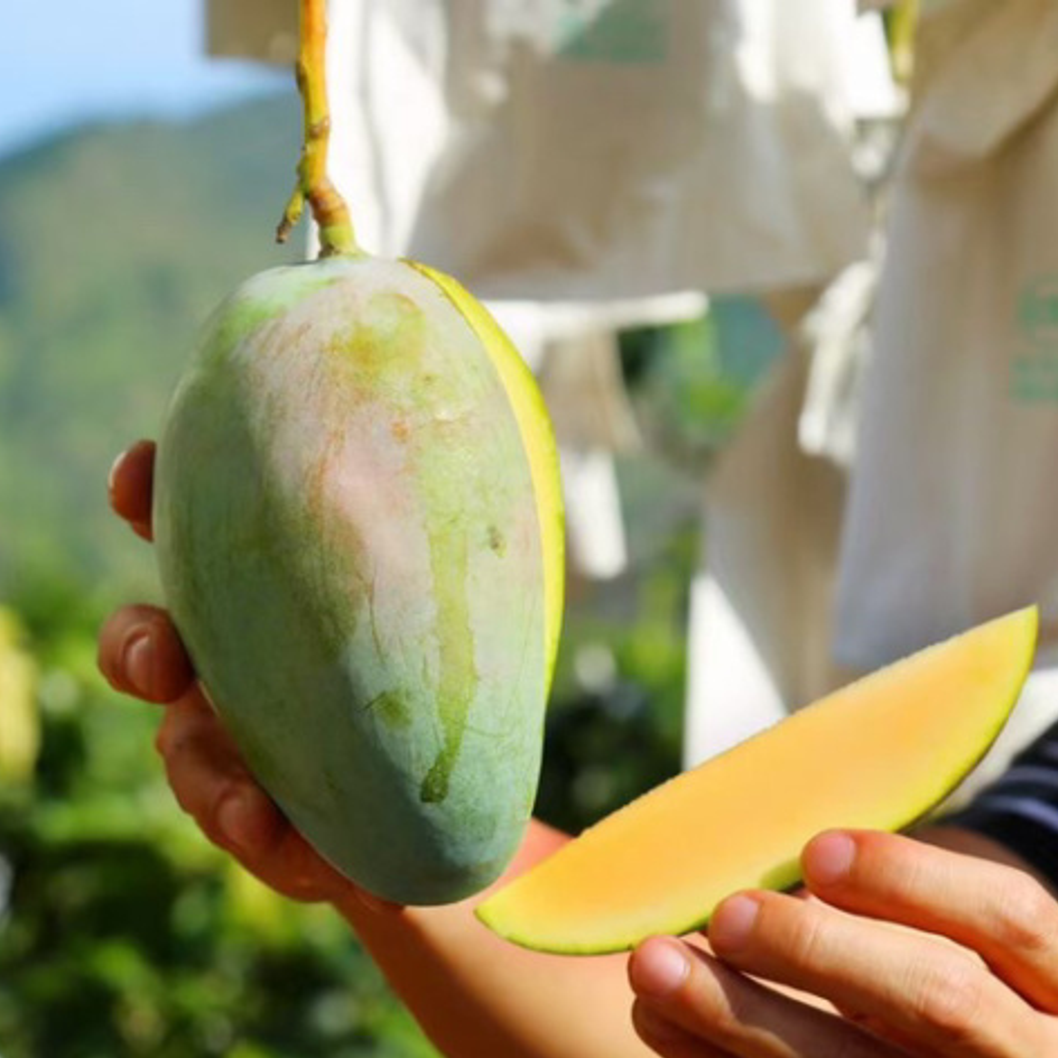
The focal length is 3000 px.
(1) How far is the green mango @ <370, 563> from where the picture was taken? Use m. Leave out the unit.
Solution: 0.628
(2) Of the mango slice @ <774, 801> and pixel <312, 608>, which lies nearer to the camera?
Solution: pixel <312, 608>
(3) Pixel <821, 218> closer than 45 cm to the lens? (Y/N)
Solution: N
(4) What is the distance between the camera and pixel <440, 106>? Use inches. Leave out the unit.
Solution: 39.2
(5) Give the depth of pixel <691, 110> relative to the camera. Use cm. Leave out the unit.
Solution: 101.7
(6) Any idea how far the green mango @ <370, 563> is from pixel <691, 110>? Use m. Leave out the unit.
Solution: 0.429
